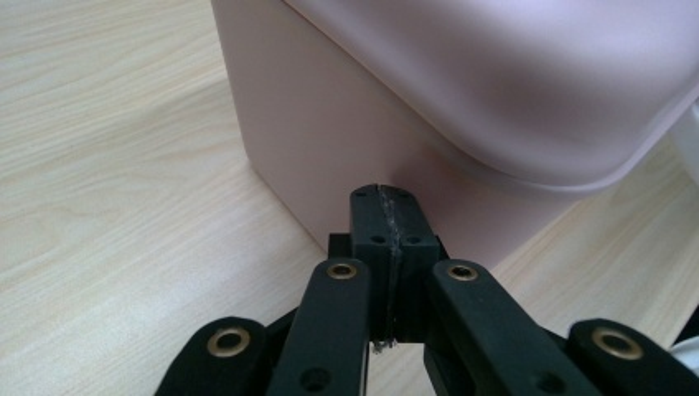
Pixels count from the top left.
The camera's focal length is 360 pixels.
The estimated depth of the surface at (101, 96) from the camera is 24.2 centimetres.
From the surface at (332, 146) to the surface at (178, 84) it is 18.9 centimetres.
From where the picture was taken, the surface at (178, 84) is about 25.5 centimetres away.
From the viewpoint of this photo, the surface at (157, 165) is 21.5 centimetres away.
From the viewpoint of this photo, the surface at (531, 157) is 6.9 centimetres away.
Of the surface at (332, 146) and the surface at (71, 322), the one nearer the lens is the surface at (332, 146).
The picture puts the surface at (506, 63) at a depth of 6.3 centimetres.
